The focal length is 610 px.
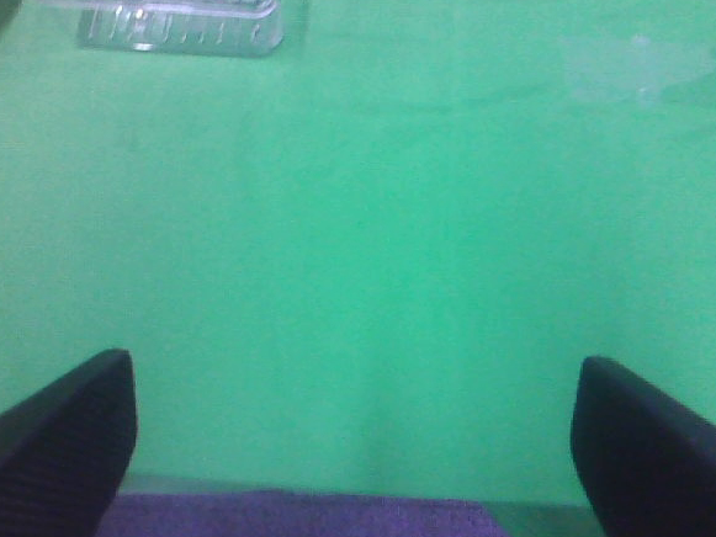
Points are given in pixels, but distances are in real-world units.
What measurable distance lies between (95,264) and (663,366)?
0.979 ft

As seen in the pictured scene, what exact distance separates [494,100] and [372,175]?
3.50 inches

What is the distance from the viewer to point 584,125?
1.183 feet

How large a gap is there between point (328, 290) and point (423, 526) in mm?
121

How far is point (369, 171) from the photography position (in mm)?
347

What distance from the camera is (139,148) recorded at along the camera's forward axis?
34.7cm

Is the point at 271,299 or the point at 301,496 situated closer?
the point at 301,496

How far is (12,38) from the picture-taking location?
365mm

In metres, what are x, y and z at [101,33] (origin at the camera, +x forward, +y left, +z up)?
(0.364, 0.153, 0.140)

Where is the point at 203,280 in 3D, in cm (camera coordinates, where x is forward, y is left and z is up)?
(32.6, 8.1, -0.6)

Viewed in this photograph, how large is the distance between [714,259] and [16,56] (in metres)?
0.413

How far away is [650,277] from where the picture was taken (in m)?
0.334

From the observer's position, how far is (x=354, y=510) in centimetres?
29.3

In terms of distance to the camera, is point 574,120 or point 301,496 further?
point 574,120

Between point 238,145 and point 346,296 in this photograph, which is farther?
point 238,145

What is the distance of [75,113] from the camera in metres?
0.352

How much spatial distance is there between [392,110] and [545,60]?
10.1cm

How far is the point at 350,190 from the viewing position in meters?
0.344

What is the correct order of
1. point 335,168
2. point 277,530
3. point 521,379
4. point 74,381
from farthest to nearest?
point 335,168, point 521,379, point 277,530, point 74,381

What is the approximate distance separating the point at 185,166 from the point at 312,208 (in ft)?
0.248

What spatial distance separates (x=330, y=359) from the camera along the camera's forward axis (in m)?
0.316

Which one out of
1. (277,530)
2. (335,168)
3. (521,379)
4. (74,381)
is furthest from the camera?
(335,168)

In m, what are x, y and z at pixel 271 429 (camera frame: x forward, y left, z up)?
(0.305, 0.042, -0.078)
